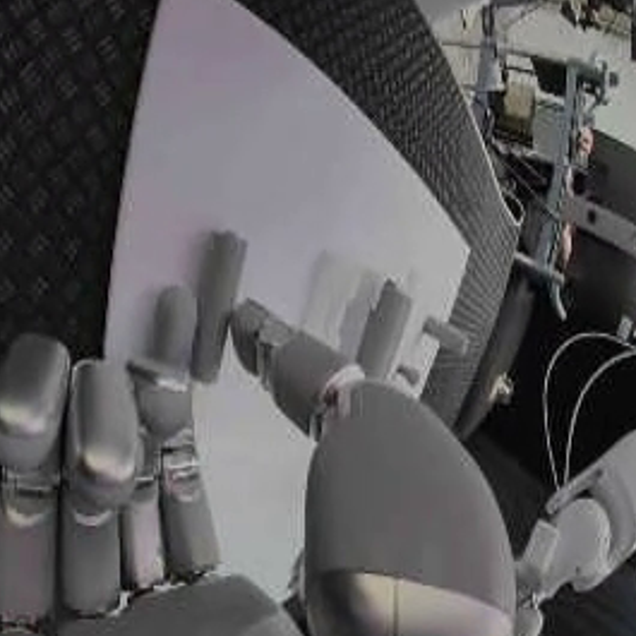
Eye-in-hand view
The range from the camera to the point at <198, 138> is 10.9cm.
The camera is separated from the point at <433, 392> by 47.0cm.
Ranking the point at <282, 253> and the point at <286, 481> by depth, the farther comes out as the point at <286, 481>.
Checking the point at <234, 298> against the point at <346, 51>, the one with less depth is the point at <234, 298>.
